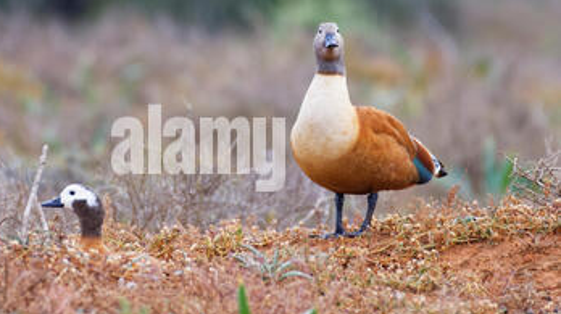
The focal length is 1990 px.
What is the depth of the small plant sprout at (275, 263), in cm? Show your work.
Edges: (233, 255), (312, 277)
Actual span: about 37.7 cm
Span in pixels = sqrt((312 - 233)^2 + (277 - 255)^2) = 82 px
Depth = focal length * actual span / span in pixels = 1990 * 37.7 / 82 = 914.9 cm
